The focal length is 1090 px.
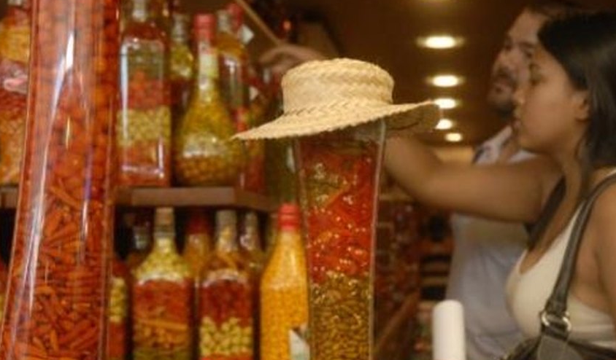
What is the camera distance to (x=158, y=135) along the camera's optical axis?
5.87 ft

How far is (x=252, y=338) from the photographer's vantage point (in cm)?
177

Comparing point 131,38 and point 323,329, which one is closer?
point 323,329

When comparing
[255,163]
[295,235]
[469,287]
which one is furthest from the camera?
[469,287]

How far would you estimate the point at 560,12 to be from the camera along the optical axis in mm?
2539

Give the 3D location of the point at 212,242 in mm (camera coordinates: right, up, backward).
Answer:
(-164, -108, -1889)

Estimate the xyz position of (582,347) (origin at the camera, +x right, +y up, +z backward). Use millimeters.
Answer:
(420, -256, -1659)

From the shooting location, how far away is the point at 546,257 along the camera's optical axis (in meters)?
1.73

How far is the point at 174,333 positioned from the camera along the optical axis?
1.73 m

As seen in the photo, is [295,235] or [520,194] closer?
[295,235]

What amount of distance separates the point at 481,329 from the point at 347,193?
2.04m

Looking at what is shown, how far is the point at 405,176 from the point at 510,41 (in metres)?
0.56

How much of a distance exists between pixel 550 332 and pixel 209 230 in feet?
2.00

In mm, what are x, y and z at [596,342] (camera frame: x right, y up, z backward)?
(443, -251, -1667)

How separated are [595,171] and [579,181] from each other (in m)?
0.08

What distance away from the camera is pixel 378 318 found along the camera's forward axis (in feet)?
9.36

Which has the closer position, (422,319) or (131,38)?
(131,38)

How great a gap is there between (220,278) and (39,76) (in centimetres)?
100

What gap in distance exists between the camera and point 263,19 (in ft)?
11.0

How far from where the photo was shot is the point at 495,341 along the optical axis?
283cm

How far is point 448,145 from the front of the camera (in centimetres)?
1207

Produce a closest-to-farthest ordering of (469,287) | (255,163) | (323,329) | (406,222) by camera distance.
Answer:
(323,329)
(255,163)
(469,287)
(406,222)

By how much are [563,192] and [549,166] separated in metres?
0.30
